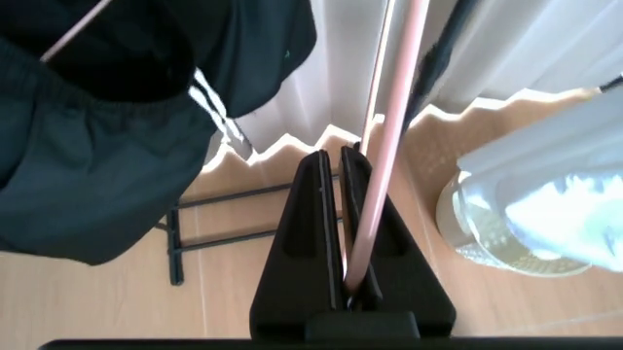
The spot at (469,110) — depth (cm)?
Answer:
129.4
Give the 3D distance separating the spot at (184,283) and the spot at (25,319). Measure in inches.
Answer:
23.1
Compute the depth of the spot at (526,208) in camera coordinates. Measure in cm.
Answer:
54.7
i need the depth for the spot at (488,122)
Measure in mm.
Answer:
1276
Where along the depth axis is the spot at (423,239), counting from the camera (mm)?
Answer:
1165
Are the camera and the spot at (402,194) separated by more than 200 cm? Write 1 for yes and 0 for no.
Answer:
0
